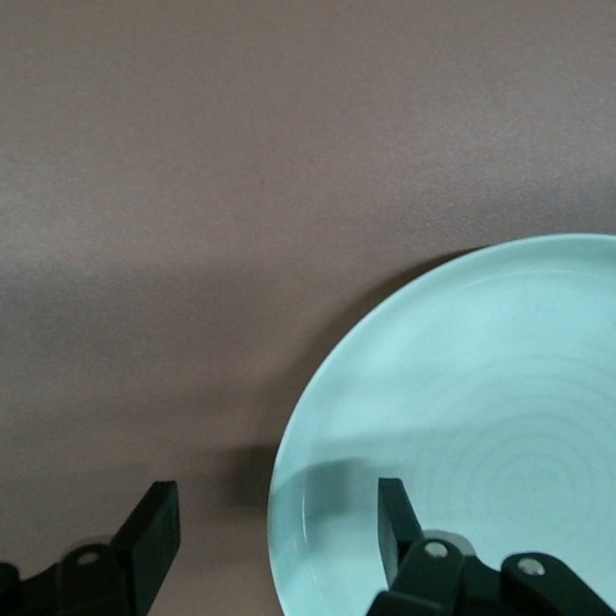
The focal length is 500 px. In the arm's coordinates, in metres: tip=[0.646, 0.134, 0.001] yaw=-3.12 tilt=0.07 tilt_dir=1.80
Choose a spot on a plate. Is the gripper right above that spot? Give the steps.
Plate: at (531, 384)
Where the gripper would land: (278, 501)
Error right in the image ≈ 0.087 m
Error up in the image ≈ 0.036 m
Image right, in the arm's axes = (cos(yaw), sin(yaw)) = (cos(-3.12), sin(-3.12)) = (-1.000, -0.022)
Image up, in the arm's axes = (-sin(yaw), cos(yaw)) = (0.022, -1.000)
Move = error right × image right + error up × image up = 0.087 × (-1.000, -0.022) + 0.036 × (0.022, -1.000) = (-0.086, -0.038) m
Goal = tip + move = (0.646, 0.134) + (-0.086, -0.038) = (0.560, 0.096) m
Length of the move = √((-0.086)² + (-0.038)²) = 0.094 m
Lined up (within 0.02 m)? 0.094 ≥ 0.02, so no
